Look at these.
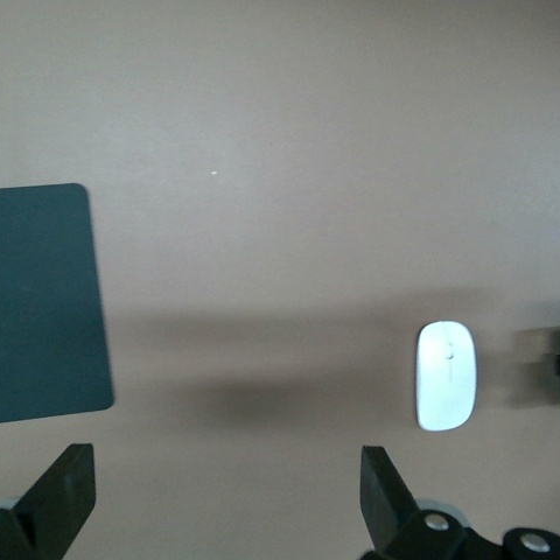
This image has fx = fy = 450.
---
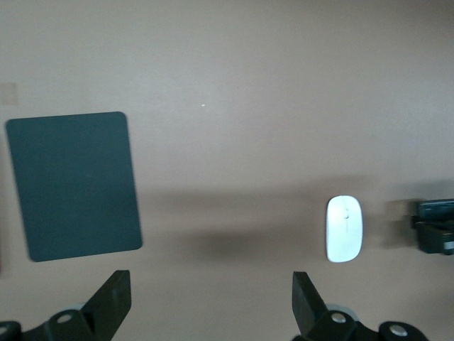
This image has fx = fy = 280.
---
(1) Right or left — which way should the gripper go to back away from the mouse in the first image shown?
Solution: left
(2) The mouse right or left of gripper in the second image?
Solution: right
